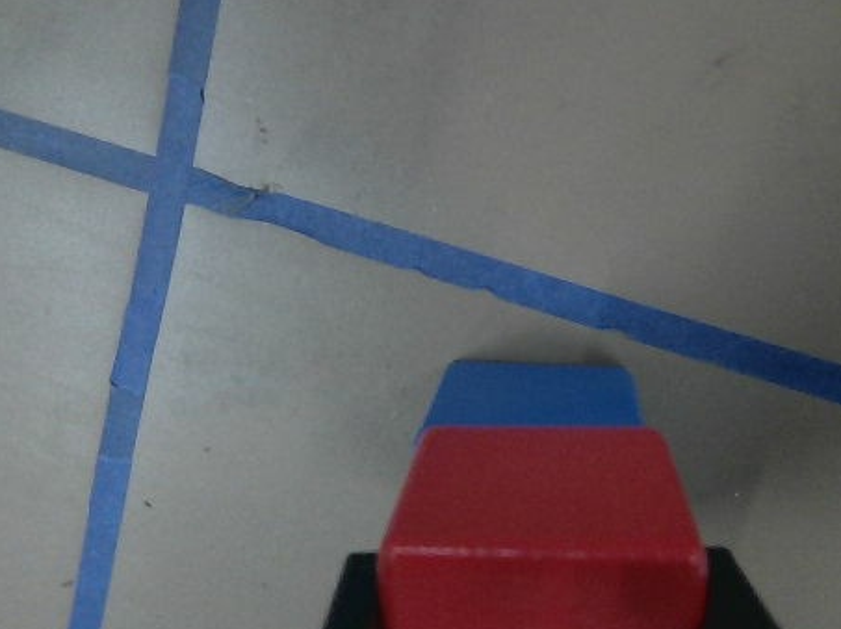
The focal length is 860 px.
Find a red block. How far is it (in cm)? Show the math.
Pixel: (544, 559)
Edges: (379, 579), (704, 579)
Apparent size = 704 - 379 = 325 px
True size ≈ 5.1 cm
Distance from the camera = focal length · true size / apparent size = 860 · 5.1 / 325 = 13.5 cm
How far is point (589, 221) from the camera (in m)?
0.216
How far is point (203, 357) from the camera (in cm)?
23.7
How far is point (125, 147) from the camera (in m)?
0.224
